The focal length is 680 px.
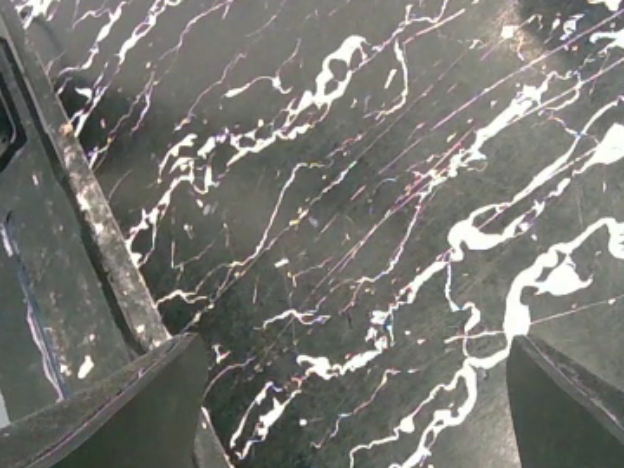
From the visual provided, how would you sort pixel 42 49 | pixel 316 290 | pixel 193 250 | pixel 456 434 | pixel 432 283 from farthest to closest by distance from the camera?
1. pixel 42 49
2. pixel 193 250
3. pixel 316 290
4. pixel 432 283
5. pixel 456 434

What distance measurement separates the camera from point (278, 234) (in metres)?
0.383

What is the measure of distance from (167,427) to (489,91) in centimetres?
25.4

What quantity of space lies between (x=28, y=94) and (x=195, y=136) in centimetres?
20.8

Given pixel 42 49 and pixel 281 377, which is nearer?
pixel 281 377

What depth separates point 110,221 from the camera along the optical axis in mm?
473

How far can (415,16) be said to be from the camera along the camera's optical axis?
0.360 m

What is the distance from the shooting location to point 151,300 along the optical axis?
1.415ft

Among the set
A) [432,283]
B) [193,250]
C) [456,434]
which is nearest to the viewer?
[456,434]

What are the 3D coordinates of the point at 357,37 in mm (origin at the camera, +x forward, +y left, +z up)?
(378, -26, 108)

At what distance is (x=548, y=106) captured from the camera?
305mm

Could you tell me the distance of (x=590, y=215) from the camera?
28.4 centimetres

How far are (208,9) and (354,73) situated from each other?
13.6 centimetres

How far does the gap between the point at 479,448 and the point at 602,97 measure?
16.3 cm

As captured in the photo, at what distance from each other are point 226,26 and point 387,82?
0.443ft

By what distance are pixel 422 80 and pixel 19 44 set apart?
39.2cm

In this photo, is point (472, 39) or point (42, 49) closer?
point (472, 39)

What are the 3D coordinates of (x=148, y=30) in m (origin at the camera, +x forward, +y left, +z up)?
(0.489, 0.114, 0.142)

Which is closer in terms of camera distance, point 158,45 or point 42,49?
point 158,45

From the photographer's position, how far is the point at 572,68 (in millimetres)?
303

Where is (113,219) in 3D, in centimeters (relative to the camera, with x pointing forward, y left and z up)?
(47.0, 13.3, 1.0)

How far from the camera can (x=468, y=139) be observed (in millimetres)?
326

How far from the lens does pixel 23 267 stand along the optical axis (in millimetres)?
521
